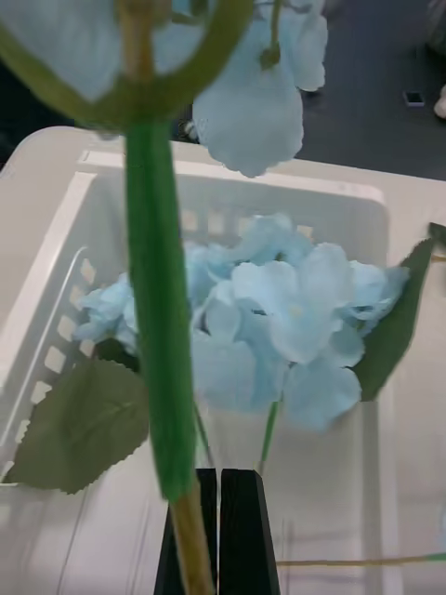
(1) I'd like to know which is nearer the camera: the point at 134,403 or the point at 321,155.
Solution: point at 134,403
(2) Could you tell me how far apart the point at 62,369 and the point at 382,244 really are? Measure in centimeters. Number only.
Solution: 27.7
(3) how far is it the point at 55,564 to the point at 321,155
Measure in centimeters. Number only.
Solution: 152.4
